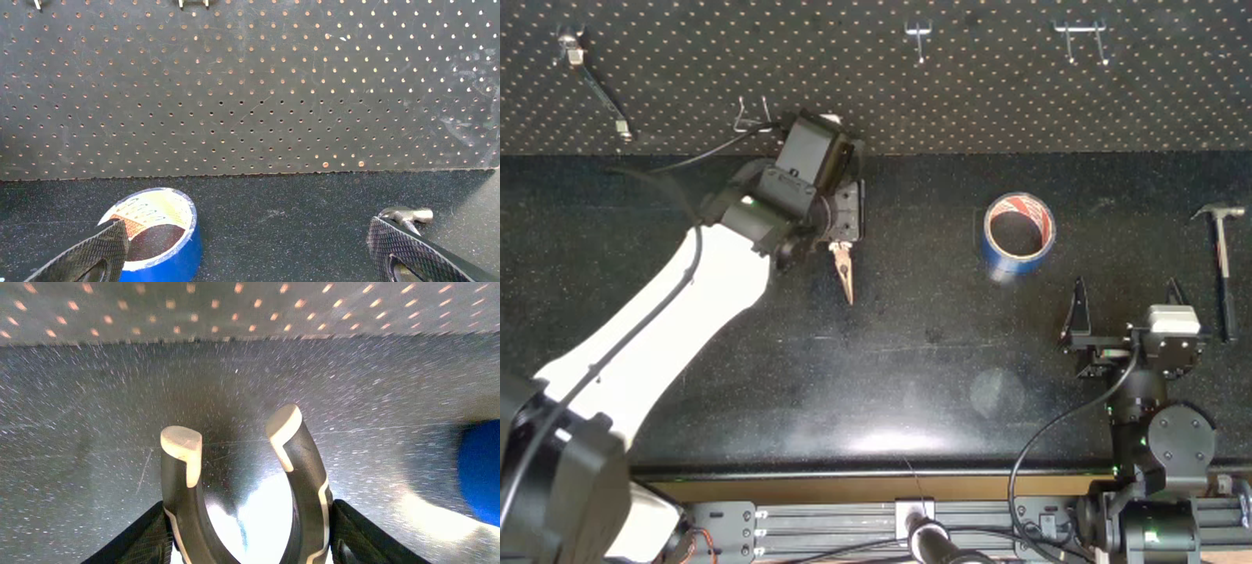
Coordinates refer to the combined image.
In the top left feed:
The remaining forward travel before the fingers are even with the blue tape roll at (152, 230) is 13 centimetres.
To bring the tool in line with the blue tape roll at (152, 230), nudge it left.
